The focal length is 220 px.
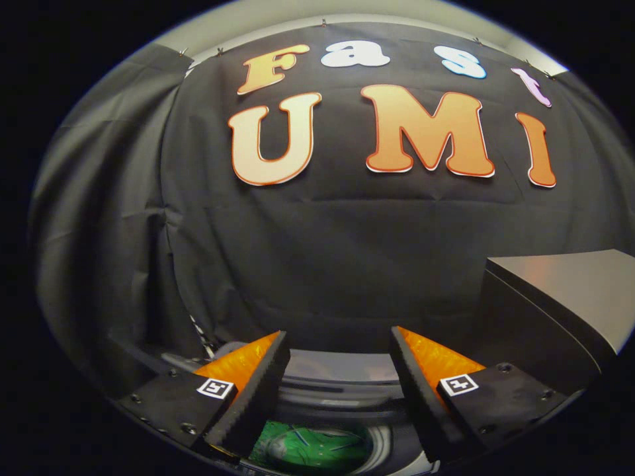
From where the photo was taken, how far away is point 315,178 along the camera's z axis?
21.14 inches

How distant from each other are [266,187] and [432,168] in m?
0.439

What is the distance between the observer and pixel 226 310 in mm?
694

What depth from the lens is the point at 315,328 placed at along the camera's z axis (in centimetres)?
61.7

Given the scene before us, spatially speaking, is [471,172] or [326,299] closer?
[471,172]

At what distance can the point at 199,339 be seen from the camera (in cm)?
66.4

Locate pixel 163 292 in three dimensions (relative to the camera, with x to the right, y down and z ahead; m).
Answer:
(-0.537, 0.202, 0.583)

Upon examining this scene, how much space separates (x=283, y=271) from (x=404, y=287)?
1.112 ft

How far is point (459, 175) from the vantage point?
435 millimetres

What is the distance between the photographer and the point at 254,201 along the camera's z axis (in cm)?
60.0

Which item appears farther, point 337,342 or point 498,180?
point 337,342

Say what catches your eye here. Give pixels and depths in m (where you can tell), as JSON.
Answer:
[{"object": "washing machine lid", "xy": [579, 291]}, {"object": "clothes", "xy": [315, 448]}, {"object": "thin striped strip", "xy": [205, 342], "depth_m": 0.672}]

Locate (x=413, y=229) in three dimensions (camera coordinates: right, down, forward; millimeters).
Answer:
(233, -27, 492)

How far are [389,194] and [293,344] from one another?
62.0 cm

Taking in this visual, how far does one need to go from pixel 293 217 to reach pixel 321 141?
246 mm

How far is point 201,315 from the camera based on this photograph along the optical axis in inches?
25.48

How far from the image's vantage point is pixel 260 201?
1.945ft
